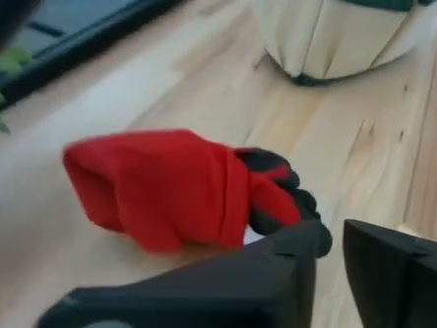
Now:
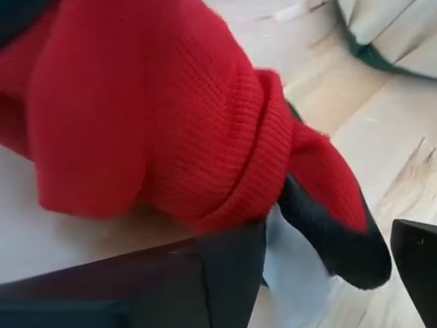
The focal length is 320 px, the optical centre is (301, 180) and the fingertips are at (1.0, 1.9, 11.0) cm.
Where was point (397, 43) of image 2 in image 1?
[318, 64]
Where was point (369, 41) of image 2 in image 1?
[300, 72]
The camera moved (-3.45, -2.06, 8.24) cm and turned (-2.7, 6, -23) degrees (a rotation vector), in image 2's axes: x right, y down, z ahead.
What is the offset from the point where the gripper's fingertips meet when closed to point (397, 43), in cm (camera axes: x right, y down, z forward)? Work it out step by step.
Match in image 1: (318, 64)
Lens distortion: small
With the camera's turn undone = (318, 64) rotated by (2.7, -6, 23) degrees = (333, 57)
Disparity in x = 333 - 397 = -64 px
Pixels from centre = 333 - 301 = 32 px
Depth = (focal length · move right - pixels from centre · move ahead) / disparity = (320 · (-3.45) - 32 · 8.24) / (-64) = (-1104 - 263.68) / (-64) = -1367.68 / (-64) = 21.4 cm
Right of the camera = (x - centre x) · depth / focal length = (397 - 301) · 21.4 / 320 = 6.4 cm
Down from the camera = (y - centre y) · depth / focal length = (43 - 180) · 21.4 / 320 = -9.2 cm
From the fingertips = (right, down, depth) - fingertips = (6.4, -9.2, 21.4) - (1.0, 1.9, 11.0) = (5.4, -11.1, 10.4) cm
Would closing now pinch that exact spot? no
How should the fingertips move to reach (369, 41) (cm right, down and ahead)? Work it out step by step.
Match in image 1: (300, 72)
Lens distortion: small
With the camera's turn undone = (300, 72) rotated by (2.7, -6, 23) degrees = (313, 57)
Disparity in x = 313 - 369 = -56 px
Pixels from centre = 313 - 301 = 12 px
Depth = (focal length · move right - pixels from centre · move ahead) / disparity = (320 · (-3.45) - 12 · 8.24) / (-56) = (-1104 - 98.88) / (-56) = -1202.88 / (-56) = 21.5 cm
Right of the camera = (x - centre x) · depth / focal length = (369 - 301) · 21.5 / 320 = 4.6 cm
Down from the camera = (y - centre y) · depth / focal length = (41 - 180) · 21.5 / 320 = -9.3 cm
From the fingertips = (right, down, depth) - fingertips = (4.6, -9.3, 21.5) - (1.0, 1.9, 11.0) = (3.6, -11.2, 10.5) cm
Would closing now pinch that exact spot? no
